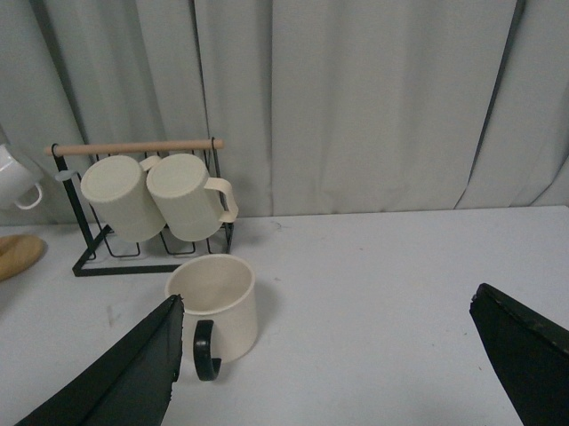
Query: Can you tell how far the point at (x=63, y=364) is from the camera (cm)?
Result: 38.6 cm
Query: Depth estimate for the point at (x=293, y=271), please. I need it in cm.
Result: 51.6 cm
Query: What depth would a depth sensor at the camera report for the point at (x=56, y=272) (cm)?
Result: 52.9 cm
